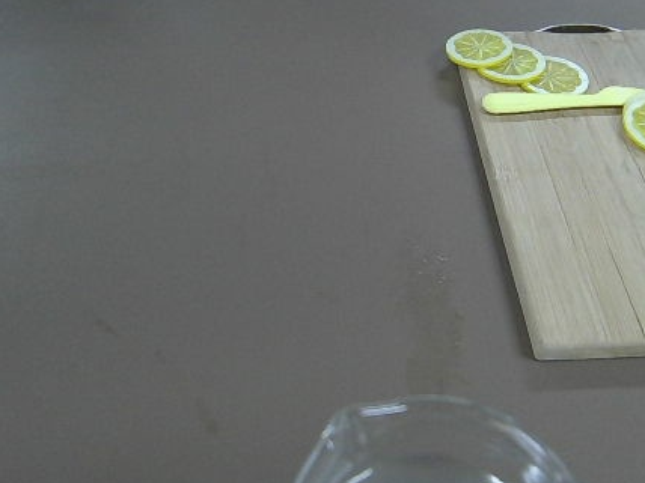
- the spot at <549, 130> distance from viewpoint: 52.8 cm
- the spot at <73, 229> ↔ the spot at <549, 130> distance: 35.7 cm
- deeper object, the spot at <73, 229> vs the spot at <148, 461>: the spot at <73, 229>
